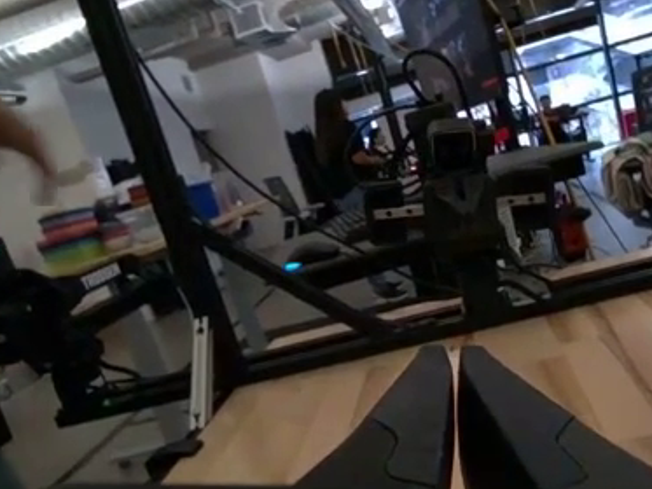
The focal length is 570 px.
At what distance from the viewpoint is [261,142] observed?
15.607ft

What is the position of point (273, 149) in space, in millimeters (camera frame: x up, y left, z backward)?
(768, 408, -4754)

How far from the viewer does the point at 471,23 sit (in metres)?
1.11

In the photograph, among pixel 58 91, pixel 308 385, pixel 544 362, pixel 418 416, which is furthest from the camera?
pixel 58 91

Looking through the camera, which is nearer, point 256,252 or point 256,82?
point 256,252

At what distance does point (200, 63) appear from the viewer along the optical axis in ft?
15.56

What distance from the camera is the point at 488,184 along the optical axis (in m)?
0.56

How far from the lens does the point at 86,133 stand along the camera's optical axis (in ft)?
12.44

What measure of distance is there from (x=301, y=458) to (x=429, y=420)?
0.50m

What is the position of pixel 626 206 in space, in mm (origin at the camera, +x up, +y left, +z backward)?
(142, -1120, -2001)

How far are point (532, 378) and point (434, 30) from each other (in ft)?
3.21

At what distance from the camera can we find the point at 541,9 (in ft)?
15.20

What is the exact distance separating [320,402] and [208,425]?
14.2 centimetres

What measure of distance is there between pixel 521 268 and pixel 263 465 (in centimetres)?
39.0

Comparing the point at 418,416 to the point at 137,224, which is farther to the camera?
the point at 137,224

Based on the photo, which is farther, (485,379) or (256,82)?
(256,82)

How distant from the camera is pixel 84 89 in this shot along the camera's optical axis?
3.80 metres

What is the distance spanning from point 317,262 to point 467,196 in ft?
1.95

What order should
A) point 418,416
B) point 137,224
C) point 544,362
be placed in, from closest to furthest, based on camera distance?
1. point 418,416
2. point 544,362
3. point 137,224

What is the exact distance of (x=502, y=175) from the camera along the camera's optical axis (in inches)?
22.30

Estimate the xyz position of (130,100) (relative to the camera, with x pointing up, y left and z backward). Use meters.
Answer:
(0.178, 0.240, -0.749)

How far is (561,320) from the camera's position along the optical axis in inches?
25.42
